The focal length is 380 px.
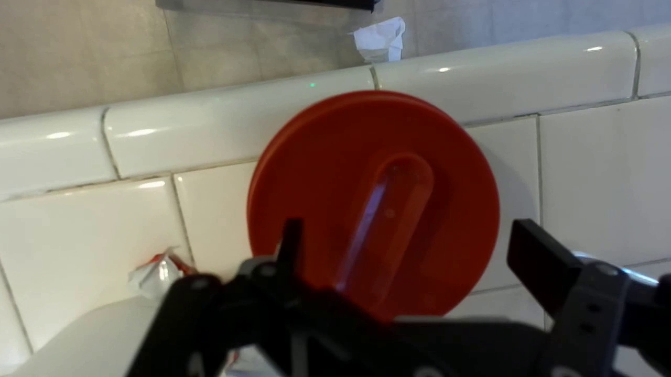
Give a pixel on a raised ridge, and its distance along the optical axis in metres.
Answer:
(388, 225), 0.161 metres

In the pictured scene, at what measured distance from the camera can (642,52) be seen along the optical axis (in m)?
0.225

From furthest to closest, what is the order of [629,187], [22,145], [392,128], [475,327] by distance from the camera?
[629,187]
[22,145]
[392,128]
[475,327]

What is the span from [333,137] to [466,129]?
0.343ft

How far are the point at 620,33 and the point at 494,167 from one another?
0.106m

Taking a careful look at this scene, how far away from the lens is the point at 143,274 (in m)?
0.232

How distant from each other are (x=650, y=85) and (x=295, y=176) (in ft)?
0.730

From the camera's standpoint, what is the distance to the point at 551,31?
43.46 inches

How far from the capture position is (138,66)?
1.070m

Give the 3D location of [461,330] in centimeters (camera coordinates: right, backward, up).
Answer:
(3.0, -9.3, -3.4)

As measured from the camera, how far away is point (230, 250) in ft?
0.785

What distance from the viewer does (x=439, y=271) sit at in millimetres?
176

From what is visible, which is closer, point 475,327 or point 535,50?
point 475,327

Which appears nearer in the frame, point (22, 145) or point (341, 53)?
point (22, 145)

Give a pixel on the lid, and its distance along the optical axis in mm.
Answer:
[325, 146], 161 mm

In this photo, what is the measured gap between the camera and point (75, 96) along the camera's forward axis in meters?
1.077

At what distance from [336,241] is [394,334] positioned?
0.092 metres

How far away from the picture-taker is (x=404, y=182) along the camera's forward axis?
6.31 inches

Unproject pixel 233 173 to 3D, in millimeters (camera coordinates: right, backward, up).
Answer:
(-62, -229, 9)
